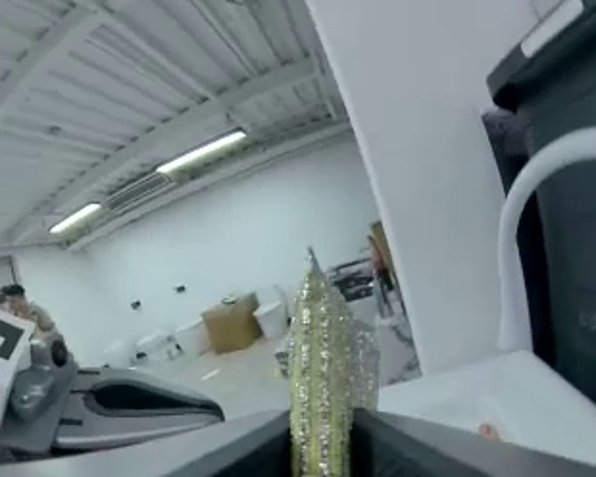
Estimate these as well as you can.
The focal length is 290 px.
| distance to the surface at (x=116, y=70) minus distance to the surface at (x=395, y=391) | 1.5 meters |
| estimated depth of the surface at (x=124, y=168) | 3.3 meters |
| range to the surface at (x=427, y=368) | 0.5 meters |
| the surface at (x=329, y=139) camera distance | 4.1 meters |
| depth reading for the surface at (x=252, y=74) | 2.7 meters |
